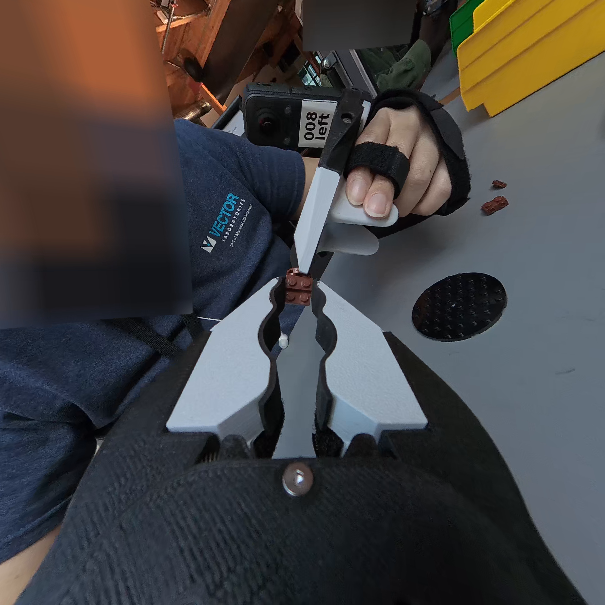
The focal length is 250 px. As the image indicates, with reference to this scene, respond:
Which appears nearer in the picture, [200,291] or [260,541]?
[260,541]

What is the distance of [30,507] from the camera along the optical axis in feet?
0.634

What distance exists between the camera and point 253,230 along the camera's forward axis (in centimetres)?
37.0

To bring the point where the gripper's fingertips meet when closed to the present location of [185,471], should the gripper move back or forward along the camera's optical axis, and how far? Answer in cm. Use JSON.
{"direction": "back", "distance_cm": 10.2}

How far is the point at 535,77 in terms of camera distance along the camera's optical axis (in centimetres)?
30.4

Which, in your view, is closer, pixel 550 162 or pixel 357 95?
pixel 357 95

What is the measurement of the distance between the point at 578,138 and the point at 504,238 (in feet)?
0.390

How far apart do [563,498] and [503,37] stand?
438 mm

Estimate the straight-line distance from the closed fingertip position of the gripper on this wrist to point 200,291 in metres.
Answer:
0.207

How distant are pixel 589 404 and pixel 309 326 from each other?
24.2 cm

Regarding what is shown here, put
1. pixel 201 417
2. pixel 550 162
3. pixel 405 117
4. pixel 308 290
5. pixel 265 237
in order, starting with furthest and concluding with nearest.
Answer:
pixel 265 237 → pixel 550 162 → pixel 405 117 → pixel 308 290 → pixel 201 417

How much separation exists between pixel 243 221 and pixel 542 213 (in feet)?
1.048

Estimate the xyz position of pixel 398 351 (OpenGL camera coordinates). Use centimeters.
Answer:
(3.2, -1.7, -8.6)

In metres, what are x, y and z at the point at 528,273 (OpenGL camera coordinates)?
(0.152, 0.020, -0.170)

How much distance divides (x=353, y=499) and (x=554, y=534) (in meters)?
0.112

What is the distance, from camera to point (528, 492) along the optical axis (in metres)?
0.108

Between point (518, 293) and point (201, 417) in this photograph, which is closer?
point (201, 417)

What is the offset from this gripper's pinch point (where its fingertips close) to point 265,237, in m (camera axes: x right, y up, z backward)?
(-0.054, 0.082, -0.222)

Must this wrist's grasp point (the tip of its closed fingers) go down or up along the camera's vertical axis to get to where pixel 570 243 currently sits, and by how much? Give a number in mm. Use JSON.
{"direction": "up", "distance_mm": 25}

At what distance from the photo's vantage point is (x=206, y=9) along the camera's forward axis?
418.7 centimetres

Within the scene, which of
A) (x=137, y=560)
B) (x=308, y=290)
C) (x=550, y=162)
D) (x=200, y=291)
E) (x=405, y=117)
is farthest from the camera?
(x=200, y=291)

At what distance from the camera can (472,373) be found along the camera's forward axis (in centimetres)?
15.4

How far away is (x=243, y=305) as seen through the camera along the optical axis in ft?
0.360

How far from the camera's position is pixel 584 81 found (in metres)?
0.263

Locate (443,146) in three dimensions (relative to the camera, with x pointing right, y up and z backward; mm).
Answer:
(97, 107, -175)

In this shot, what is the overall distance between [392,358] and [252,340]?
48 millimetres

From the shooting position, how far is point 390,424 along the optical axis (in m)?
0.064
